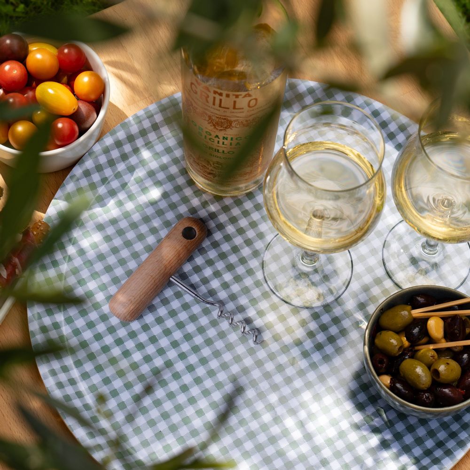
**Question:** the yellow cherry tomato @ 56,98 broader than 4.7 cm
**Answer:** no

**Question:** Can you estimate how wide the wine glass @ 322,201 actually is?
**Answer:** 9 cm

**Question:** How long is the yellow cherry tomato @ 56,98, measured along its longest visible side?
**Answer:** 4 cm

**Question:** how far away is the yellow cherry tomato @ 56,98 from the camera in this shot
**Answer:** 72 cm

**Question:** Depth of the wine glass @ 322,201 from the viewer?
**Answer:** 63 cm

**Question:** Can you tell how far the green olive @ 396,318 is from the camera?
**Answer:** 67 cm

